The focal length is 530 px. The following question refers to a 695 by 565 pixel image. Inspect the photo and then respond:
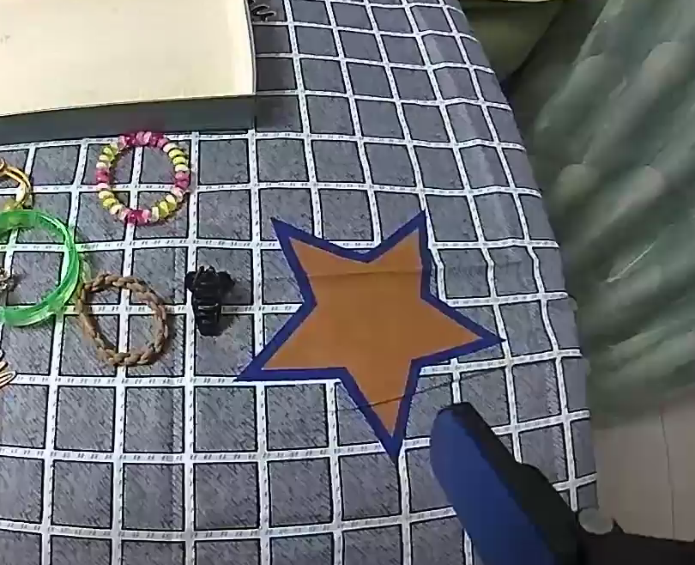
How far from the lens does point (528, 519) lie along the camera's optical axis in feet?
0.27

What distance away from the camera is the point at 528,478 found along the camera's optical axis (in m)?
0.09

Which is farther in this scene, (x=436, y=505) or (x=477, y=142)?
(x=477, y=142)

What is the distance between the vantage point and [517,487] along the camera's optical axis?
8.8cm

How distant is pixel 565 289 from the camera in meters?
0.36

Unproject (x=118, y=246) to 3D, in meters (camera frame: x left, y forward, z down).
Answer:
(0.137, 0.296, -0.021)

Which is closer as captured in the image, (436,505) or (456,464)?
(456,464)

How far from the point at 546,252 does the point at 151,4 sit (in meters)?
0.38

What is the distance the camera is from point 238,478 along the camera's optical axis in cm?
26.3

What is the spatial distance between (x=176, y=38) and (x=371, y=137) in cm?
17.6

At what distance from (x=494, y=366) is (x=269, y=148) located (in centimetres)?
20.7

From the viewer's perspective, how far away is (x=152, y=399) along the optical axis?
0.879ft

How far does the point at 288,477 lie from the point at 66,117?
265 mm

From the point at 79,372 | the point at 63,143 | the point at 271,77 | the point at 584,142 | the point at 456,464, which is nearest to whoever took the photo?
the point at 456,464

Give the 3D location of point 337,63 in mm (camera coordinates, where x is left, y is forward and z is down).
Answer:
(1, 403, -176)

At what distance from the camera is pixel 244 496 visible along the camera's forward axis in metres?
0.26

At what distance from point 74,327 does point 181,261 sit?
7.5 centimetres

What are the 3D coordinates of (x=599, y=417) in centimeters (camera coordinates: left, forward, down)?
(-51.8, 95.0, 26.3)

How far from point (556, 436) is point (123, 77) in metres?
0.40

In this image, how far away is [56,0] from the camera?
0.37 m

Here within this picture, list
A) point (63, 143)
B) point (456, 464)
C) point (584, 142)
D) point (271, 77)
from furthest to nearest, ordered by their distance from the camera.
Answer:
point (584, 142), point (271, 77), point (63, 143), point (456, 464)

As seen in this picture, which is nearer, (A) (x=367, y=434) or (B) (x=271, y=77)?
(A) (x=367, y=434)

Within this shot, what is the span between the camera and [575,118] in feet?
2.88
